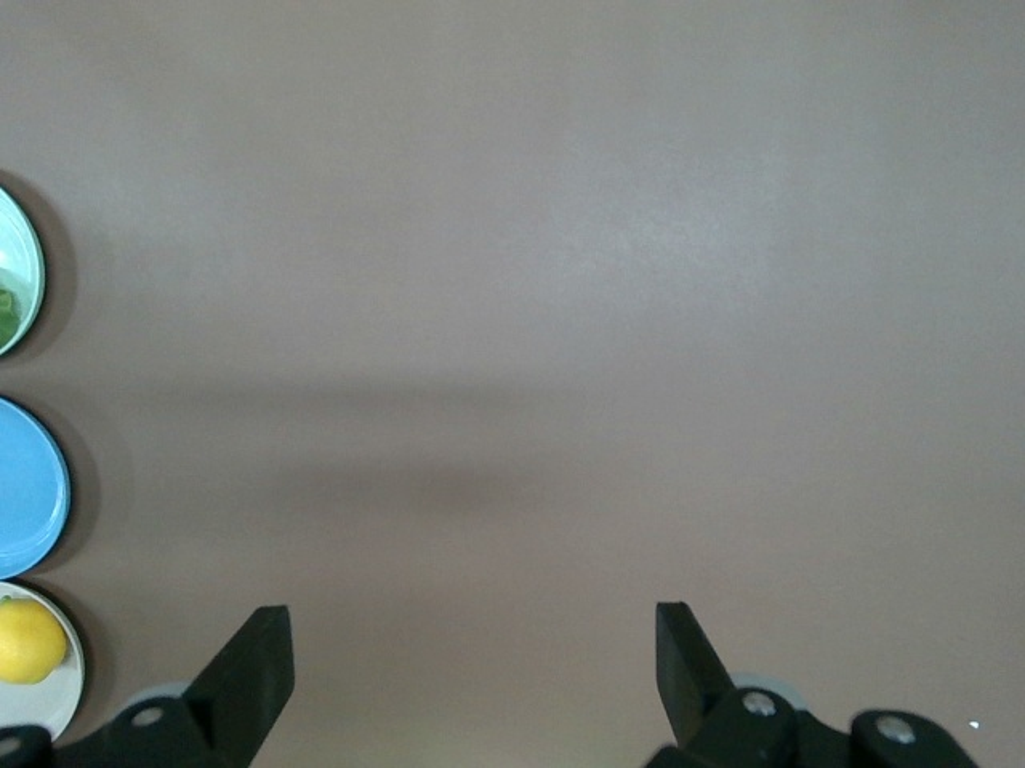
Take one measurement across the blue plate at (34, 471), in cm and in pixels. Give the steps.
Real size ≈ 14.8 cm
Edges: (35, 420), (35, 564)
Apparent size = 564 − 420 = 144 px
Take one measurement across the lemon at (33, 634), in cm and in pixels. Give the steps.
Real size ≈ 8.0 cm
Edges: (33, 600), (33, 684)
Apparent size = 684 − 600 = 84 px
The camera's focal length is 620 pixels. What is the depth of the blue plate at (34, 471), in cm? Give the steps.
Distance = focal length × real size ÷ apparent size = 620 × 14.8 ÷ 144 = 63.7 cm
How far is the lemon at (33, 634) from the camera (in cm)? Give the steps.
Distance = focal length × real size ÷ apparent size = 620 × 8.0 ÷ 84 = 59.0 cm
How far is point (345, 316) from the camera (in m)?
0.591
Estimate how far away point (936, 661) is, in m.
0.595
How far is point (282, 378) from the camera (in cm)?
60.3
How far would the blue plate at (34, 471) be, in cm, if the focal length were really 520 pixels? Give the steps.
Distance = focal length × real size ÷ apparent size = 520 × 14.8 ÷ 144 = 53.4 cm
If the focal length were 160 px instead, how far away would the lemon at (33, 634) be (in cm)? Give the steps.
Distance = focal length × real size ÷ apparent size = 160 × 8.0 ÷ 84 = 15.2 cm
